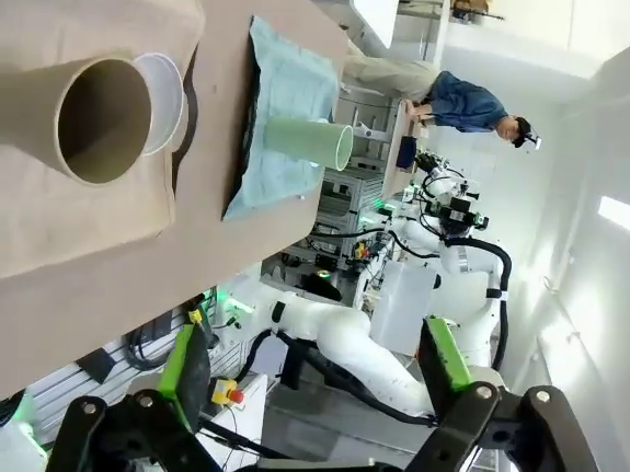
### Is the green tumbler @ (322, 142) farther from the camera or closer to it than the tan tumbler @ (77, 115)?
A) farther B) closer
A)

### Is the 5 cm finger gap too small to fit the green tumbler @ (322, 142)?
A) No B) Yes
B)

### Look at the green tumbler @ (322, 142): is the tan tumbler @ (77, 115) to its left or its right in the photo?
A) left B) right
A)

